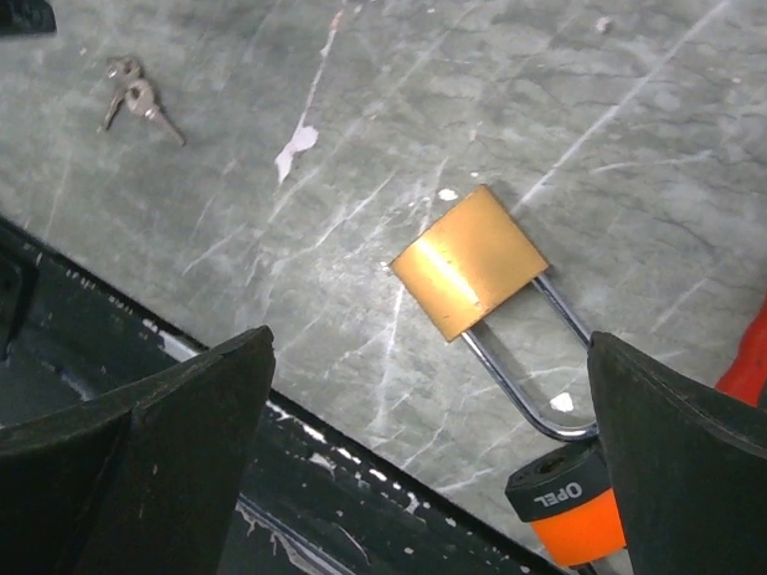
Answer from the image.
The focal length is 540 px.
Which direction, left or right, do you sweep the small key at (140, 97) to get it closer to the gripper, as the camera sees it?
a. left
b. right
b
Would a small leftward step of the gripper, as seen by the wrist camera, shrink its side-to-side gap to the small key at (140, 97)?
a. no
b. yes
b
